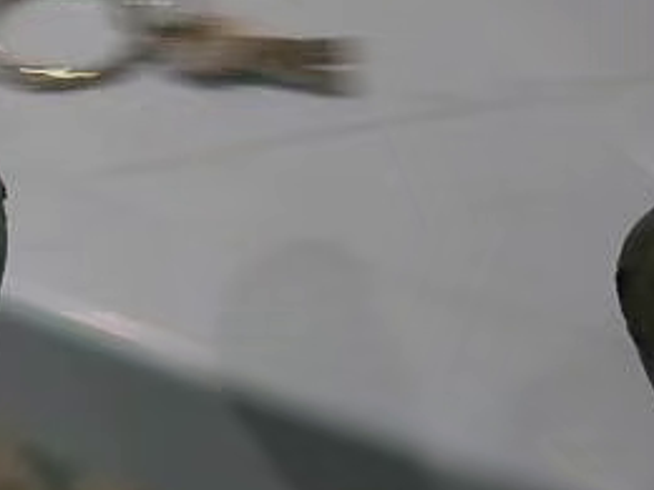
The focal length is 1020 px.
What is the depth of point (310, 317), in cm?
16.6
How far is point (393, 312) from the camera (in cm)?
16.6
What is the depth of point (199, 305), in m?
0.17
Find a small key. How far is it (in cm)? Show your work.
Position in the image: (202, 46)
Endpoints: (155, 43), (353, 63)
Size in pixels = sqrt((353 - 155)^2 + (63 - 43)^2) = 199 px
Actual size: about 4.3 cm
Distance from the camera = focal length * actual size / size in pixels = 1020 * 4.3 / 199 = 22.0 cm
